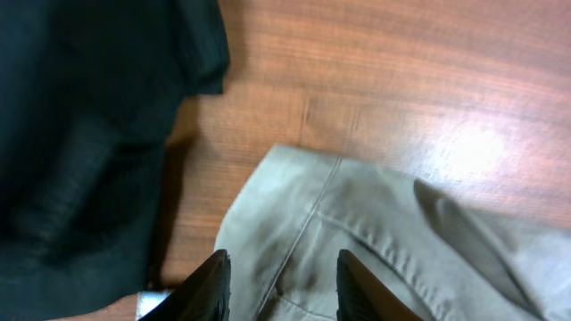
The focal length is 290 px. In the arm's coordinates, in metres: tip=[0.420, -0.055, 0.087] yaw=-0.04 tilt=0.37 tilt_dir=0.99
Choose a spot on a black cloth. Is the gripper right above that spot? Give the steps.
Black cloth: pixel (105, 59)
Going straight down, the gripper lands at: (255, 190)
Error right in the image ≈ -0.061 m
Error up in the image ≈ 0.069 m
Image right, in the arm's axes = (cos(yaw), sin(yaw)) = (cos(-0.04), sin(-0.04)) = (0.999, -0.040)
Image up, in the arm's axes = (-sin(yaw), cos(yaw)) = (0.040, 0.999)
Move = error right · image right + error up · image up = -0.061 · (0.999, -0.040) + 0.069 · (0.040, 0.999) = (-0.058, 0.071) m
Target = tip + move = (0.420, -0.055) + (-0.058, 0.071) = (0.362, 0.016) m
Distance to move = √((-0.058)² + 0.071²) = 0.092 m
Lined up (within 0.02 m)? 0.092 ≥ 0.02, so no
